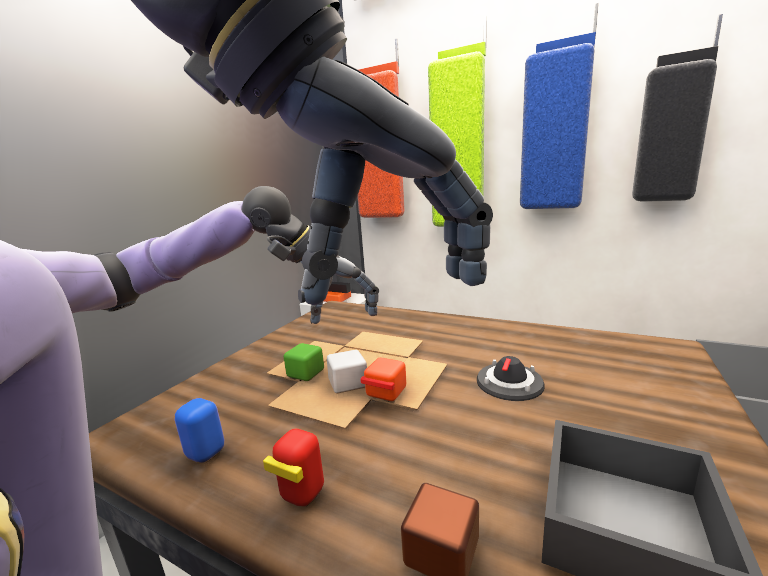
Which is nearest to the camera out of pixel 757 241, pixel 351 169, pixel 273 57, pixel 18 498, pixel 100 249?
pixel 273 57

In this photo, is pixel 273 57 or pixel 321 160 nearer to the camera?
pixel 273 57

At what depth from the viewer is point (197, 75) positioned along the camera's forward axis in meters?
0.221

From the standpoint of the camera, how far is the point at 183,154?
4.906 feet

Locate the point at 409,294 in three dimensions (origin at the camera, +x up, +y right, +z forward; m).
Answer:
(-0.039, 0.153, 2.227)

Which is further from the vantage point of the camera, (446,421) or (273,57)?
(446,421)

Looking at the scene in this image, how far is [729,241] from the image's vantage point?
4.881 ft

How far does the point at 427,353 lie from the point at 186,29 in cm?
67.2

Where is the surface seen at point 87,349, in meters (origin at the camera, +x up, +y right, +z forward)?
(-0.207, -0.996, 1.248)

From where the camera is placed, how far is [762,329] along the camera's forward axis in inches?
59.88

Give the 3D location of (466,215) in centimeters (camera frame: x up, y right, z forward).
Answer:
(4.3, 4.9, 22.1)

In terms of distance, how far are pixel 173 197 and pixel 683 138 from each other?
1940 mm

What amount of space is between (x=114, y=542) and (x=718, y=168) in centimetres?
210.5

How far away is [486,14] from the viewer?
163.8 cm

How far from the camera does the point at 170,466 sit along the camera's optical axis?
496 millimetres

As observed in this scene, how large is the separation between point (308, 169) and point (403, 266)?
2.619ft

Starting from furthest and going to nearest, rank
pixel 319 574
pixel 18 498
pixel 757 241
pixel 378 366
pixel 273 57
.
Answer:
pixel 757 241, pixel 378 366, pixel 319 574, pixel 18 498, pixel 273 57

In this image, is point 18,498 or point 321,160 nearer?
point 321,160

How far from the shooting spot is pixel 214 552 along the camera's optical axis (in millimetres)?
418

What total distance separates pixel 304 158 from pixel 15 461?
6.937 ft

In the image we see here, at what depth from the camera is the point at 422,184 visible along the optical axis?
232mm

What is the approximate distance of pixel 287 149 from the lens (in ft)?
6.617

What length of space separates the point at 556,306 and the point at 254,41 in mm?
1957
